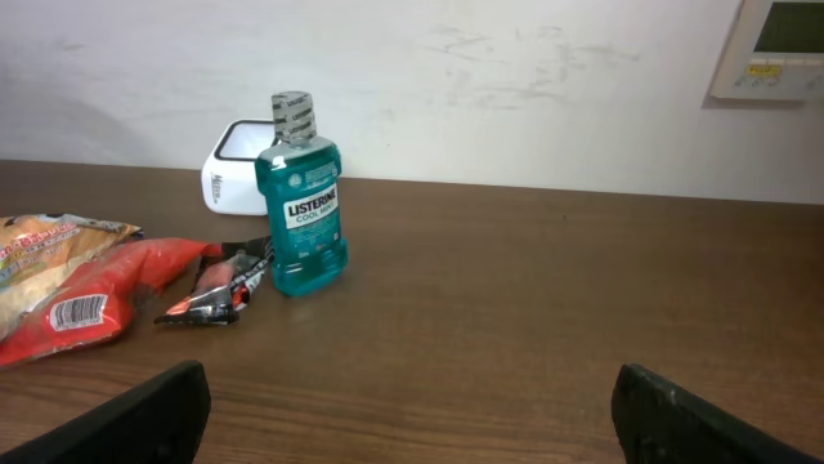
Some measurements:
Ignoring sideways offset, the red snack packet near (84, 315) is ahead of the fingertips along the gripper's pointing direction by 0.17 meters.
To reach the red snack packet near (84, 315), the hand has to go left.
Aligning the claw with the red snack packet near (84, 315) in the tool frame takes 0.23 meters left and 0.10 meters down.
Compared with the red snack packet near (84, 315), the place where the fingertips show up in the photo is lower.
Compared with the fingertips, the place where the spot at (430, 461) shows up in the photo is lower.
